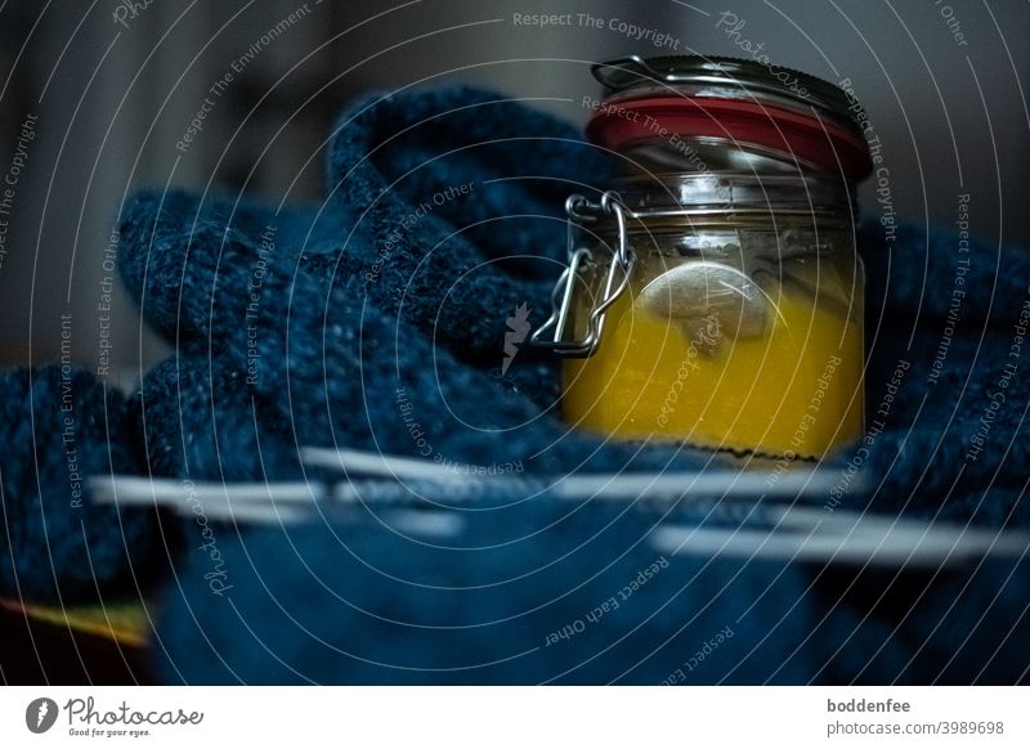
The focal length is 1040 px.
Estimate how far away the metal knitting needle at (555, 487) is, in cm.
24.0
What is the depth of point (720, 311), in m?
0.266
